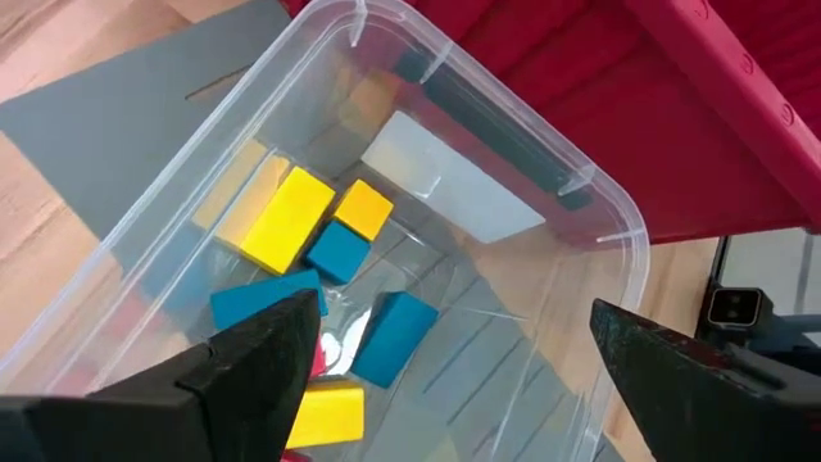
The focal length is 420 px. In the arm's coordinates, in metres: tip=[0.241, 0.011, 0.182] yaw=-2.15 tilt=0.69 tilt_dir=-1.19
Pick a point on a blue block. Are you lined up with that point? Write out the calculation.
Blue block: pixel (406, 318)
Spot straight below the gripper: (306, 314)
Error right in the picture ≈ 0.067 m
Error up in the picture ≈ -0.003 m
Picture right, in the arm's axes = (cos(yaw), sin(yaw)) = (cos(-2.15), sin(-2.15)) = (-0.547, -0.837)
Picture up, in the arm's axes = (-sin(yaw), cos(yaw)) = (0.837, -0.547)
Move = error right · picture right + error up · picture up = 0.067 · (-0.547, -0.837) + (-0.003) · (0.837, -0.547) = (-0.039, -0.054) m
Goal = tip + move = (0.241, 0.011) + (-0.039, -0.054) = (0.202, -0.043) m
Length of the move = √((-0.039)² + (-0.054)²) = 0.067 m
Lined up (within 0.02 m)? 0.067 ≥ 0.02, so no
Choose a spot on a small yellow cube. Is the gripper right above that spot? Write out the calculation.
Small yellow cube: pixel (363, 211)
Spot straight below the gripper: (306, 314)
Error right in the picture ≈ 0.029 m
Error up in the picture ≈ 0.069 m
Picture right, in the arm's axes = (cos(yaw), sin(yaw)) = (cos(-2.15), sin(-2.15)) = (-0.547, -0.837)
Picture up, in the arm's axes = (-sin(yaw), cos(yaw)) = (0.837, -0.547)
Move = error right · picture right + error up · picture up = 0.029 · (-0.547, -0.837) + 0.069 · (0.837, -0.547) = (0.042, -0.062) m
Goal = tip + move = (0.241, 0.011) + (0.042, -0.062) = (0.283, -0.051) m
Length of the move = √(0.042² + (-0.062)²) = 0.075 m
Lined up (within 0.02 m)? 0.075 ≥ 0.02, so no
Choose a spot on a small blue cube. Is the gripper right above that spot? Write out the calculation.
Small blue cube: pixel (340, 249)
Spot straight below the gripper: (306, 314)
Error right in the picture ≈ 0.013 m
Error up in the picture ≈ 0.042 m
Picture right, in the arm's axes = (cos(yaw), sin(yaw)) = (cos(-2.15), sin(-2.15)) = (-0.547, -0.837)
Picture up, in the arm's axes = (-sin(yaw), cos(yaw)) = (0.837, -0.547)
Move = error right · picture right + error up · picture up = 0.013 · (-0.547, -0.837) + 0.042 · (0.837, -0.547) = (0.028, -0.034) m
Goal = tip + move = (0.241, 0.011) + (0.028, -0.034) = (0.269, -0.023) m
Length of the move = √(0.028² + (-0.034)²) = 0.044 m
Lined up (within 0.02 m)? 0.044 ≥ 0.02, so no
